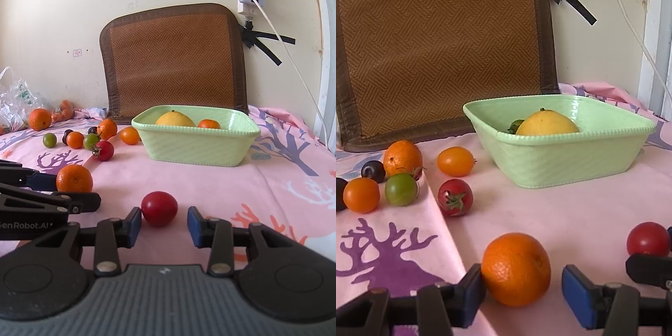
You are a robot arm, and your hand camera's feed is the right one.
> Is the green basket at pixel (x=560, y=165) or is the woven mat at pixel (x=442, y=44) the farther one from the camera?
The woven mat
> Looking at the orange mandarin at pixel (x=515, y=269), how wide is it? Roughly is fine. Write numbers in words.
Thirty-four millimetres
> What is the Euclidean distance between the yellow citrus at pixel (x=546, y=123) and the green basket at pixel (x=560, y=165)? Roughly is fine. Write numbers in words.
Thirty-eight millimetres
